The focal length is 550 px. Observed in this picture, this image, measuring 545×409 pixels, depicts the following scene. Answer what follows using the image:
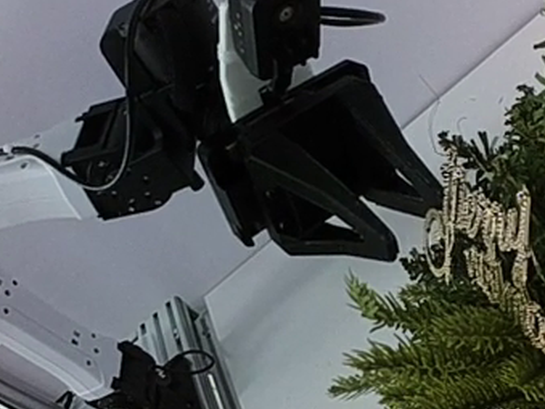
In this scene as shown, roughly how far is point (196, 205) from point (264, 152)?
1.668 feet

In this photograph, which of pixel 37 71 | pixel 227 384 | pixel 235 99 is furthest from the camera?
pixel 227 384

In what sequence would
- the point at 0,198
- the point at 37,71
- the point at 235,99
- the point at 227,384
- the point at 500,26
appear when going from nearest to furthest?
the point at 235,99 < the point at 0,198 < the point at 37,71 < the point at 227,384 < the point at 500,26

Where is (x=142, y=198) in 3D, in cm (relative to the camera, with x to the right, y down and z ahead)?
(-8.7, -0.4, 36.2)

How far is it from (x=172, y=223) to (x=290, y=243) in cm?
49.6

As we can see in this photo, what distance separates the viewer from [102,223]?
72.0 centimetres

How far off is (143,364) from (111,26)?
433 mm

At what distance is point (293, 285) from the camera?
2.382 ft

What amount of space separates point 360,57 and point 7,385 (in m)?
0.74

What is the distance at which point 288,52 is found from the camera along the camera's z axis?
24.1cm

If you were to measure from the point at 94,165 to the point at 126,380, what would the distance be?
1.087ft

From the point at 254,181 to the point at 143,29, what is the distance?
10.9 cm

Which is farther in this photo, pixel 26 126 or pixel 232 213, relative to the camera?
pixel 26 126

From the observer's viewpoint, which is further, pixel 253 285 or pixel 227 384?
pixel 253 285

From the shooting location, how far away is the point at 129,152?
337 mm

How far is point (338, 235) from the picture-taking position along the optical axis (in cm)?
25.9

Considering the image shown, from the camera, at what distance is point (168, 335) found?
791 millimetres

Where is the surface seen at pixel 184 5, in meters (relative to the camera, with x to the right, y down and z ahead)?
(-0.049, -0.108, 0.288)

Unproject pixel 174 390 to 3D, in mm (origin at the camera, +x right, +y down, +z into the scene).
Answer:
(-131, 243, 694)

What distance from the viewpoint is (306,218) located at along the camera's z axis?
0.890 ft

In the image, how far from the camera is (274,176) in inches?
9.87

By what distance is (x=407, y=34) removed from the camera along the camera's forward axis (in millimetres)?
709

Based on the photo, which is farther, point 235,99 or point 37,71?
point 37,71
